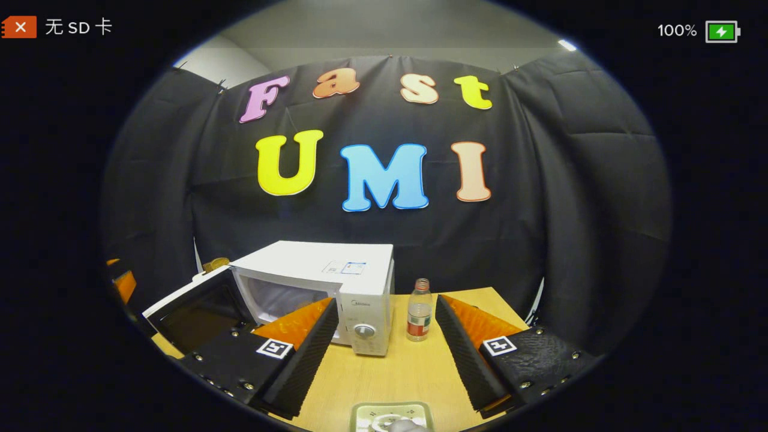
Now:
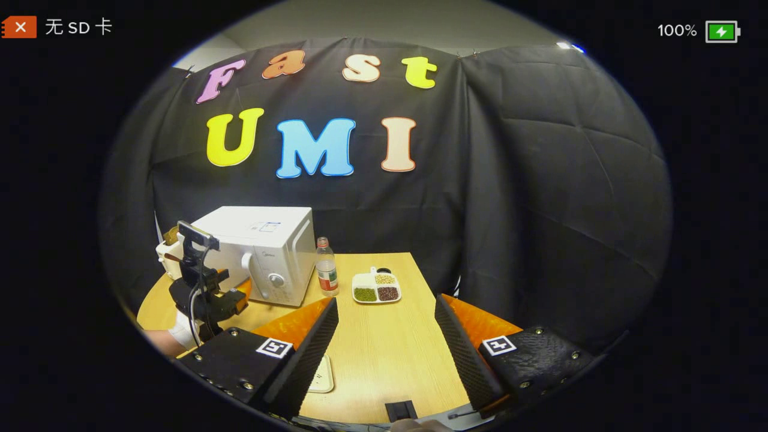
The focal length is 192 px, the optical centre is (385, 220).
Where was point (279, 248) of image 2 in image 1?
[376, 295]
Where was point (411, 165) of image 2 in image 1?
[487, 194]
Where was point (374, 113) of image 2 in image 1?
[441, 137]
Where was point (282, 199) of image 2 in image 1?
[351, 234]
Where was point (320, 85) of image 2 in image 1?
[381, 107]
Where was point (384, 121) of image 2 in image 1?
[454, 146]
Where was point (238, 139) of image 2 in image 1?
[295, 165]
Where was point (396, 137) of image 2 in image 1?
[468, 164]
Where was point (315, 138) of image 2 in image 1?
[385, 166]
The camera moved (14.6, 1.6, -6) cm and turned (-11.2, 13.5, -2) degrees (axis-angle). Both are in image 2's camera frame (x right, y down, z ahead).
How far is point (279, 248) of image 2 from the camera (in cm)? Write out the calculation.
Match in image 1: (376, 295)
Lens distortion: too large to triangulate
Depth ≈ 38.2 cm
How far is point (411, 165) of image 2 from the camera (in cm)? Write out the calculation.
Match in image 1: (487, 194)
Lens distortion: too large to triangulate
Depth ≈ 85.1 cm
